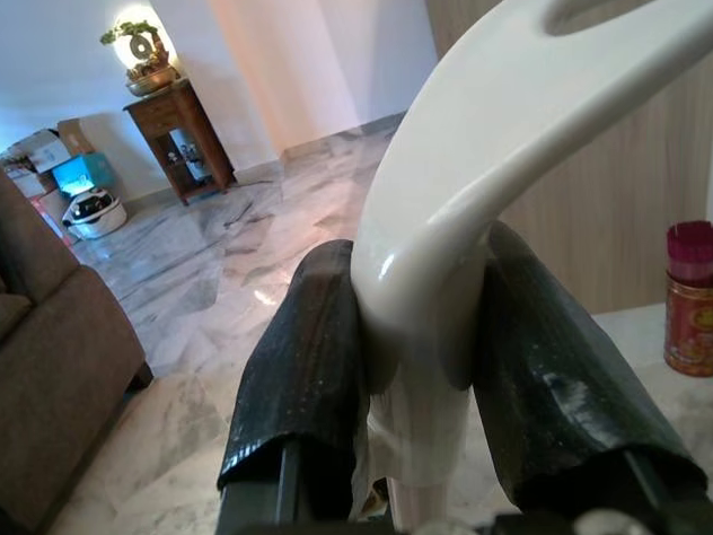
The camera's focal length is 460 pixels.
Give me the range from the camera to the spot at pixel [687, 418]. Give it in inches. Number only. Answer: 33.5
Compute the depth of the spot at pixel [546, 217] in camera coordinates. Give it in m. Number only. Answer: 0.961
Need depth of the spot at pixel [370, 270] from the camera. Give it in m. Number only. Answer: 0.067
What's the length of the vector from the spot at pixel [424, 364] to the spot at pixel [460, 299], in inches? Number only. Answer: 0.5
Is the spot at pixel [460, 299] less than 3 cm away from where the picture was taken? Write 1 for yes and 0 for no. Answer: 0
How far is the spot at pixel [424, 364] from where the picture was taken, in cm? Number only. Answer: 7.2
